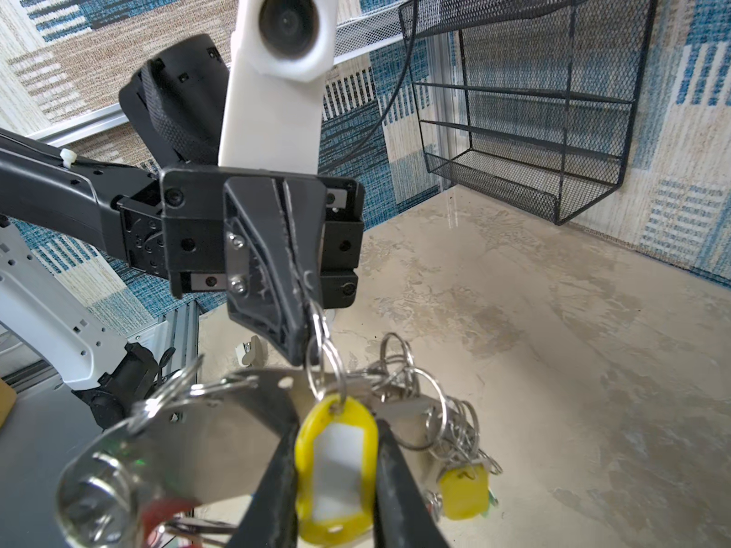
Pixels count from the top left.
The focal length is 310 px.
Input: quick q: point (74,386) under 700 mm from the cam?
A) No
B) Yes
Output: B
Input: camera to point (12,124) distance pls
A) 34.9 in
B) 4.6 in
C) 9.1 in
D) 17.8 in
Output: D
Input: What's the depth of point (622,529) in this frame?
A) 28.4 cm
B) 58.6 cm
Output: A
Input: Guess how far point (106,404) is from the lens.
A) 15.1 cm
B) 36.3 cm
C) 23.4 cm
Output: B
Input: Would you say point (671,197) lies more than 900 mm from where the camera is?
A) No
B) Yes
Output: A
